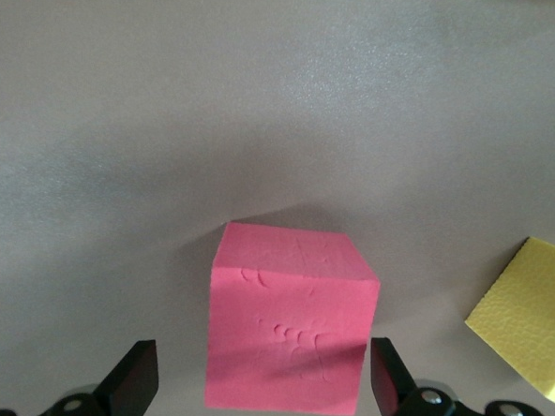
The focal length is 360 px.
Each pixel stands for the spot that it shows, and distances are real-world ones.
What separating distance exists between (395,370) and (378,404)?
2.6cm

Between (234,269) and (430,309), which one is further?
(430,309)

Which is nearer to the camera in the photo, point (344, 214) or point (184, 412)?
point (344, 214)

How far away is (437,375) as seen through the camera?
211mm

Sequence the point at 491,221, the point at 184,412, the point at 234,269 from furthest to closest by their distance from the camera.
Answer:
the point at 184,412
the point at 491,221
the point at 234,269

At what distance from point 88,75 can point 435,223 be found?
0.185 meters

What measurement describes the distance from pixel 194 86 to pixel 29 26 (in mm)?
75

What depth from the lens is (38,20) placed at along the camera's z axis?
0.163 m

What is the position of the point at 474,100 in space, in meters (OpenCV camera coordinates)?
(0.097, -0.053, 0.175)

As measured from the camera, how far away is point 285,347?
5.39 inches

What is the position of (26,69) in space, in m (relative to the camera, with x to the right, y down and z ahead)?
(-0.114, -0.063, 0.168)

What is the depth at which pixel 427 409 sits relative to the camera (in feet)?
0.316

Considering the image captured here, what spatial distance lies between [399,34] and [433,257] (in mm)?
114

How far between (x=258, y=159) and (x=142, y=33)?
7.7 centimetres

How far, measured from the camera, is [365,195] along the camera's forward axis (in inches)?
7.27

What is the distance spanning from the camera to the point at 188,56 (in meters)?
0.168

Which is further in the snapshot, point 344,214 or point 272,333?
point 344,214

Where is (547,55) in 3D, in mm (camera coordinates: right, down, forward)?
(131, -74, 172)

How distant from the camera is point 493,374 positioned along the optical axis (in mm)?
212

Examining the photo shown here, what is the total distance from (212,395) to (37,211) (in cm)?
12.5

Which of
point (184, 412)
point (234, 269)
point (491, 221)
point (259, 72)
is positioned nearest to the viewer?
point (234, 269)

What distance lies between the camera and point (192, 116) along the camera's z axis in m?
0.174

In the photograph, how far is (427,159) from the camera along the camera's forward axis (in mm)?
181
